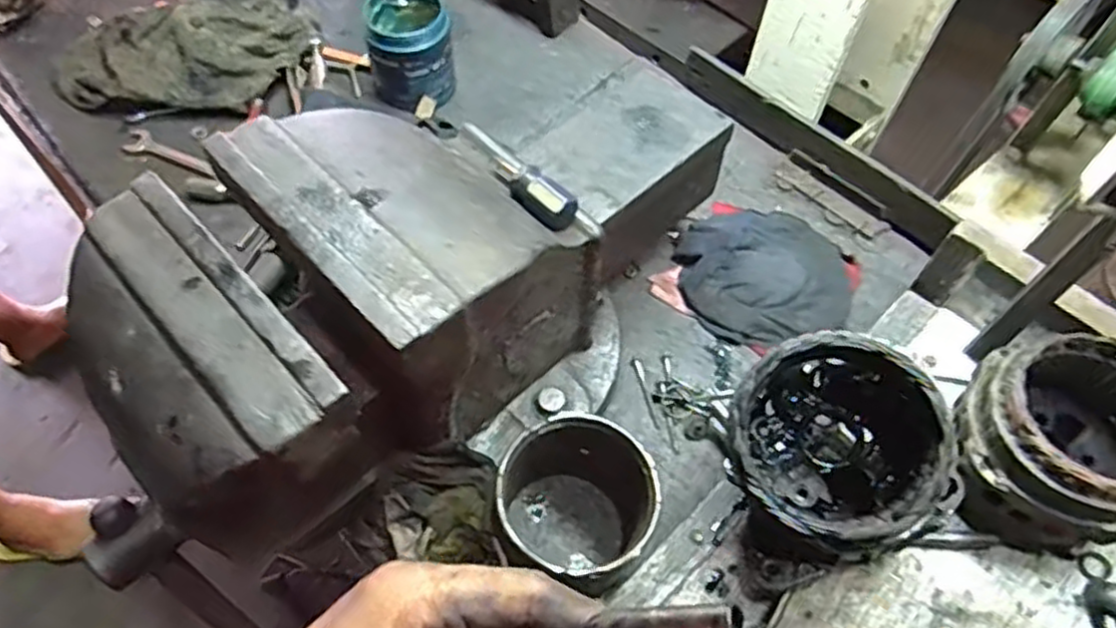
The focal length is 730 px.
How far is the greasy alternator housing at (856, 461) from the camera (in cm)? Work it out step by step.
Edges: (725, 446), (955, 446)
True size ≈ 15.4 cm
Size in the image = 955 − 725 = 230 px
Depth = focal length × true size ÷ size in the image = 730 × 15.4 ÷ 230 = 48.9 cm
